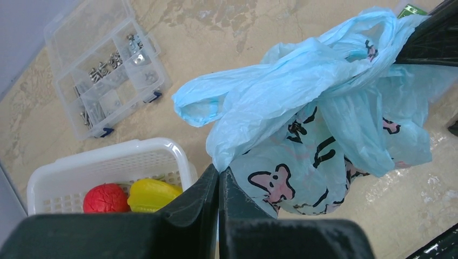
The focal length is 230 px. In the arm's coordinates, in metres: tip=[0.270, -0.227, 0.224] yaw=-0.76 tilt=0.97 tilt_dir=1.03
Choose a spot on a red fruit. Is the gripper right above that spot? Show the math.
Red fruit: pixel (105, 199)
Where the gripper would land: (269, 160)
Offset right in the picture: about -0.243 m
Offset up in the picture: about -0.061 m
Picture right, in the arm's axes = (cos(yaw), sin(yaw)) = (cos(-0.76), sin(-0.76)) = (0.725, -0.689)
Picture up, in the arm's axes = (-sin(yaw), cos(yaw)) = (0.689, 0.725)
Move = offset right * picture right + offset up * picture up = -0.243 * (0.725, -0.689) + (-0.061) * (0.689, 0.725) = (-0.218, 0.123) m
Target = tip + move = (0.270, -0.227) + (-0.218, 0.123) = (0.052, -0.104) m
Distance to move = sqrt((-0.218)^2 + 0.123^2) = 0.250 m
Lined up (within 0.02 m)? 0.250 >= 0.02, so no
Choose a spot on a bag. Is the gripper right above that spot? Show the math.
Bag: pixel (300, 151)
Where the gripper would land: (269, 160)
Offset right in the picture: about 0.048 m
Offset up in the picture: about 0.012 m
Picture right, in the arm's axes = (cos(yaw), sin(yaw)) = (cos(-0.76), sin(-0.76)) = (0.725, -0.689)
Picture up, in the arm's axes = (-sin(yaw), cos(yaw)) = (0.689, 0.725)
Move = offset right * picture right + offset up * picture up = 0.048 * (0.725, -0.689) + 0.012 * (0.689, 0.725) = (0.043, -0.024) m
Target = tip + move = (0.270, -0.227) + (0.043, -0.024) = (0.313, -0.251) m
Distance to move = sqrt(0.043^2 + (-0.024)^2) = 0.049 m
Lined up (within 0.02 m)? 0.049 >= 0.02, so no
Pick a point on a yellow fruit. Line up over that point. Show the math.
Yellow fruit: pixel (153, 193)
Where the gripper would land: (269, 160)
Offset right in the picture: about -0.161 m
Offset up in the picture: about -0.050 m
Picture right, in the arm's axes = (cos(yaw), sin(yaw)) = (cos(-0.76), sin(-0.76)) = (0.725, -0.689)
Picture up, in the arm's axes = (-sin(yaw), cos(yaw)) = (0.689, 0.725)
Move = offset right * picture right + offset up * picture up = -0.161 * (0.725, -0.689) + (-0.050) * (0.689, 0.725) = (-0.151, 0.075) m
Target = tip + move = (0.270, -0.227) + (-0.151, 0.075) = (0.119, -0.152) m
Distance to move = sqrt((-0.151)^2 + 0.075^2) = 0.169 m
Already lined up (within 0.02 m)? 0.169 >= 0.02, so no
